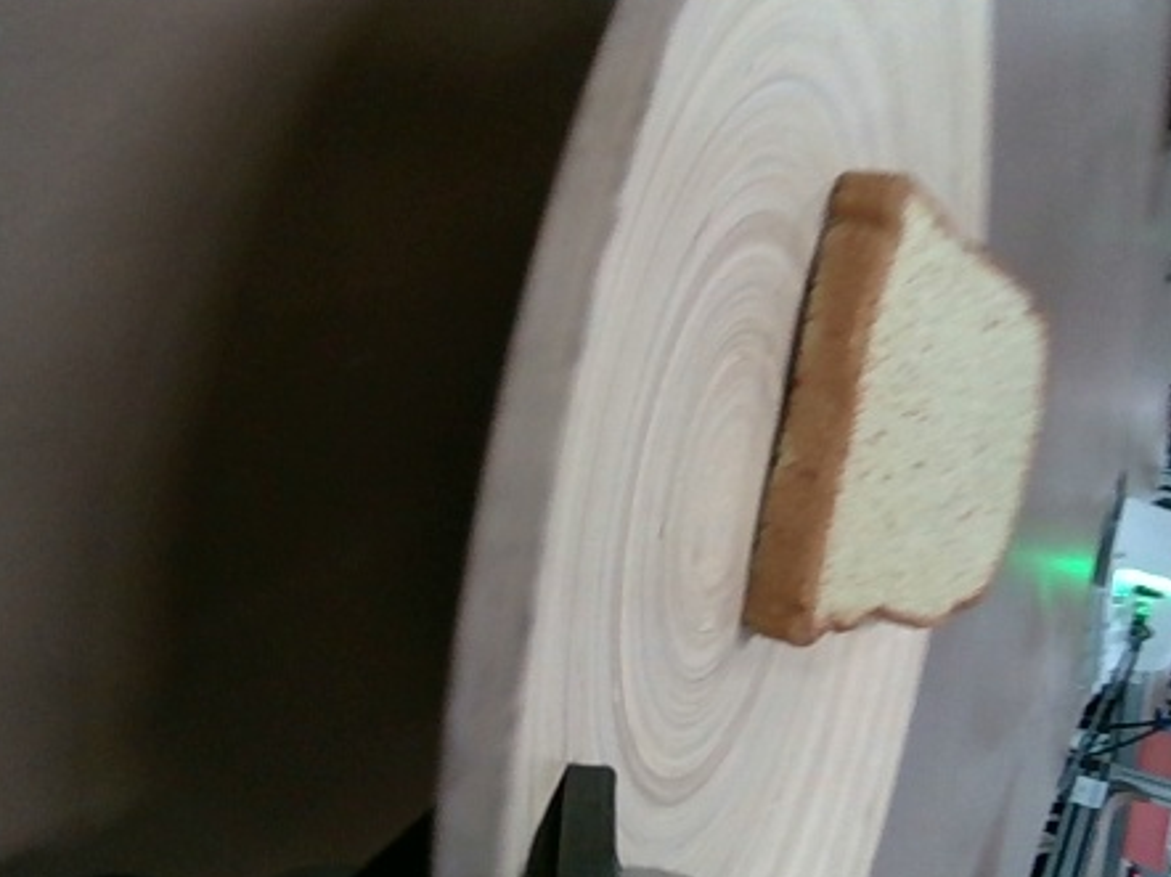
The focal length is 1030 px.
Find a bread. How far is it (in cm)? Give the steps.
Pixel: (917, 366)
Endpoints: (868, 617), (951, 229)
Size in the image = √((951 − 868)² + (617 − 229)²) = 397 px
Physical size ≈ 9.7 cm
Depth = focal length × physical size / size in the image = 1030 × 9.7 / 397 = 25.2 cm
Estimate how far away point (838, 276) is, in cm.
22.3
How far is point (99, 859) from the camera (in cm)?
13.2
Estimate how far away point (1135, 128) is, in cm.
89.2
